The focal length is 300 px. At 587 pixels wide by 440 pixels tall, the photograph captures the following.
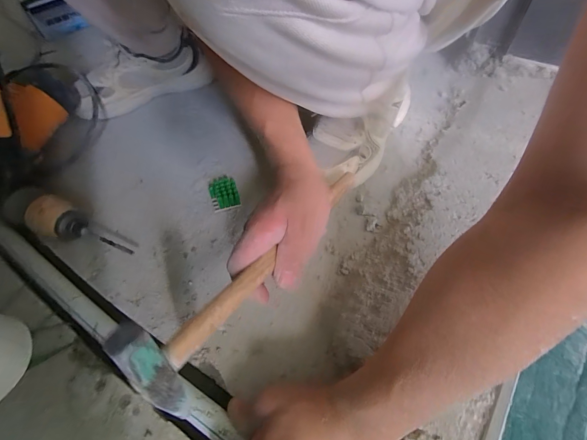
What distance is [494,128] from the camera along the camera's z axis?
47.0 centimetres

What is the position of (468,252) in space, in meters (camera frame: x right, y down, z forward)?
(0.122, 0.022, 0.211)

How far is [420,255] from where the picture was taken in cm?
35.7

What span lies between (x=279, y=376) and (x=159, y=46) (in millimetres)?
546

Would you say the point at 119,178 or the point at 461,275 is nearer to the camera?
the point at 461,275

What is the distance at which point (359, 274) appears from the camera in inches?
14.84

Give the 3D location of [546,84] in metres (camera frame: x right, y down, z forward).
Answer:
(0.425, -0.228, 0.506)

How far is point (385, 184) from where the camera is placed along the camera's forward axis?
1.515 ft

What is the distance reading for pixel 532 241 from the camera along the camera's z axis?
0.178m

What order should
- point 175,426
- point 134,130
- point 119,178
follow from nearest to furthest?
point 175,426 → point 119,178 → point 134,130

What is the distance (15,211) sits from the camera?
427 millimetres

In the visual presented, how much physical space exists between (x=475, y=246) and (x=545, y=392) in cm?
15.8

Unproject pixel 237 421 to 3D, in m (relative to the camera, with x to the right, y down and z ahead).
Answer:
(-0.052, 0.185, 0.281)

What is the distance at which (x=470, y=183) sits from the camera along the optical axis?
0.411m

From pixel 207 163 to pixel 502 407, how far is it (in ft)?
1.564

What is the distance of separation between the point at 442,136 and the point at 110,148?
577 mm

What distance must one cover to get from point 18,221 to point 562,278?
1.965ft

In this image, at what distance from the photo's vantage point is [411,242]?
374 millimetres

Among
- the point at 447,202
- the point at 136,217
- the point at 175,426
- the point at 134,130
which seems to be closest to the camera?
the point at 175,426

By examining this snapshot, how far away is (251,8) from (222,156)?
39.7 cm

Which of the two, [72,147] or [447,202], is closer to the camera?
[447,202]

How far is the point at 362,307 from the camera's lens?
1.092ft

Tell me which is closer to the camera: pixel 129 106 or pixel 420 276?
pixel 420 276
